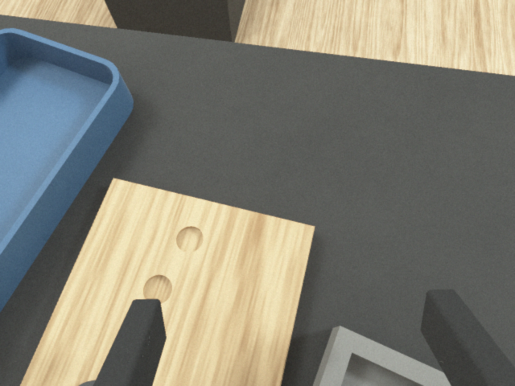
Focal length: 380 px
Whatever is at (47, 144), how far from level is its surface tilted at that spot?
~0 degrees.
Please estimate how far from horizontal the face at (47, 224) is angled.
~90 degrees.
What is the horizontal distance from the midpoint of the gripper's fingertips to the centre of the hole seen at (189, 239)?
~7 centimeters.
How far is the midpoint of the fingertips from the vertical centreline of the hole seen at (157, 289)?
~7 centimeters.
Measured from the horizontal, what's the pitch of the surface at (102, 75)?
~90 degrees.
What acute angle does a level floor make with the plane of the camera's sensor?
~23 degrees.
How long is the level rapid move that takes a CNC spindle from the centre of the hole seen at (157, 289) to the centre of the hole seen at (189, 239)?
~3 centimeters.
